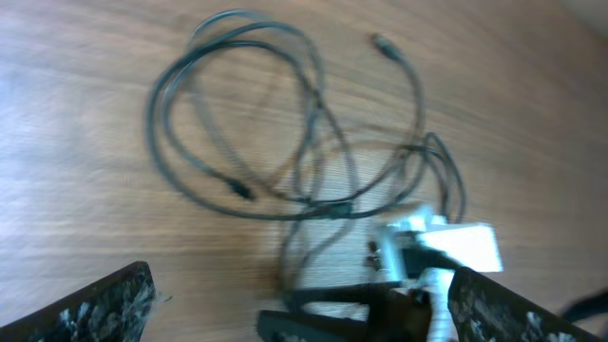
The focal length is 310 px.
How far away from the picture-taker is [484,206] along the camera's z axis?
384 mm

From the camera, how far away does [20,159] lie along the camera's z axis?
0.17 meters

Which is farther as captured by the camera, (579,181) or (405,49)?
(579,181)

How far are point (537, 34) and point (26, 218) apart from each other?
627 millimetres

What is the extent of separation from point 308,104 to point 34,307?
226 mm

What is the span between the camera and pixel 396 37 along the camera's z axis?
31.7 centimetres

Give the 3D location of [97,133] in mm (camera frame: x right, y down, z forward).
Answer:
(-130, -24, 191)

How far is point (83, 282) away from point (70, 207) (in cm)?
4.6

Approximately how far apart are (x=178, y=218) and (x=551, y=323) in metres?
0.20

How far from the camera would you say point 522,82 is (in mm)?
434

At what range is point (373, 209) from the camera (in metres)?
0.30

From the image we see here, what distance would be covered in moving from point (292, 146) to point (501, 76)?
1.083ft

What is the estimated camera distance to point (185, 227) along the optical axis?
0.705 ft

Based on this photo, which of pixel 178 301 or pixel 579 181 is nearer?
pixel 178 301

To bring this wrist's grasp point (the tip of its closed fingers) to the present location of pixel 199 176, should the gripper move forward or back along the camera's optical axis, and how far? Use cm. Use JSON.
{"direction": "forward", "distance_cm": 12.5}

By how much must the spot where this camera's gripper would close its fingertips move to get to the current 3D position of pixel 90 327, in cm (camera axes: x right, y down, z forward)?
(-4.7, 0.1, -2.7)

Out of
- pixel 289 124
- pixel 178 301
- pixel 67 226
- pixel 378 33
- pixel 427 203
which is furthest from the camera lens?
pixel 427 203

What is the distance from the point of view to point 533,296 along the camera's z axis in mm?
436

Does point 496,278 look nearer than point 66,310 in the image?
No

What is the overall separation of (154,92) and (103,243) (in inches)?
4.05

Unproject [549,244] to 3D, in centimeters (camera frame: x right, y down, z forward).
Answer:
(37.2, 11.1, 46.2)

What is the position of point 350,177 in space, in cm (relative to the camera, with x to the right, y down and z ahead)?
(4.2, 0.5, 28.4)

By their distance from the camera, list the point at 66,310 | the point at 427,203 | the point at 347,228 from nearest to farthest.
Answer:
the point at 66,310 < the point at 347,228 < the point at 427,203

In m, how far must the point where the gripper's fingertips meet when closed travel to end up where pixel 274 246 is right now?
0.16

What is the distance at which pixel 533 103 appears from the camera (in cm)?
44.8

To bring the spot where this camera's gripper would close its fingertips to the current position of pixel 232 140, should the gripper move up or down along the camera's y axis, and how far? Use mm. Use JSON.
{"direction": "up", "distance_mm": 58}

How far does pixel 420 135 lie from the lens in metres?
0.33
